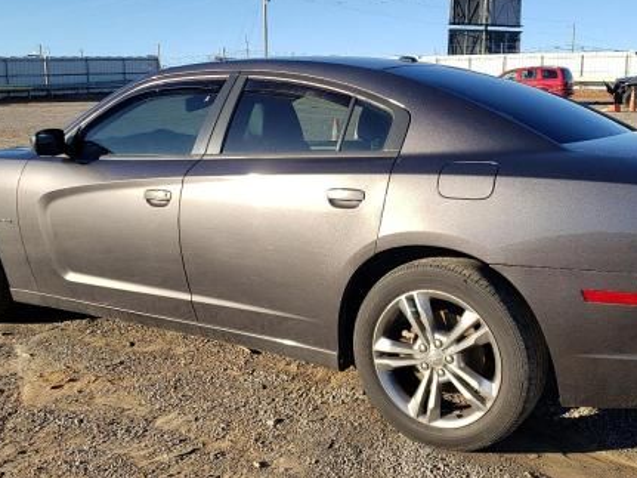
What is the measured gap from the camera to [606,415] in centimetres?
338

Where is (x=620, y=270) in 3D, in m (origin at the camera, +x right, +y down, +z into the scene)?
(1.04, 0.11, 2.66)

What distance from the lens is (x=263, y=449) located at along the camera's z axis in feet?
10.3

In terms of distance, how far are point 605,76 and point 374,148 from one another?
4701cm

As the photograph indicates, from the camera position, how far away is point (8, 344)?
4.44 meters

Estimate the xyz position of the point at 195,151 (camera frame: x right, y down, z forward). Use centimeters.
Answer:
(-59, -42, 383)

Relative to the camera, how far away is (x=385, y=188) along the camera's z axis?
10.3 feet

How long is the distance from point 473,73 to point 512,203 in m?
1.36

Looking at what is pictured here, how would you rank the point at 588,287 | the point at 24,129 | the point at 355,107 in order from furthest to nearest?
the point at 24,129 → the point at 355,107 → the point at 588,287

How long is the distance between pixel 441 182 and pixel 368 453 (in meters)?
1.10

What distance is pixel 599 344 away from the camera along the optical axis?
2756mm

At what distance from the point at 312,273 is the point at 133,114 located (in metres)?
1.54

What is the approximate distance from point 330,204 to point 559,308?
40.3 inches

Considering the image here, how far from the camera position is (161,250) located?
3799 millimetres

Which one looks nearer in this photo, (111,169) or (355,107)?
(355,107)

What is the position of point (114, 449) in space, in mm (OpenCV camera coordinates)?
(-816, 841, 3162)

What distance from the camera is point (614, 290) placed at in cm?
269

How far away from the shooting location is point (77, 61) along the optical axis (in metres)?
54.0

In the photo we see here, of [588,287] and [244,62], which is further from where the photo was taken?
[244,62]

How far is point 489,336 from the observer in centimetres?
293

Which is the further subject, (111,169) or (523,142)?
(111,169)

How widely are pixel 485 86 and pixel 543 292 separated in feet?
4.02

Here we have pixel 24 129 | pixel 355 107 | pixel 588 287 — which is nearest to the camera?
pixel 588 287
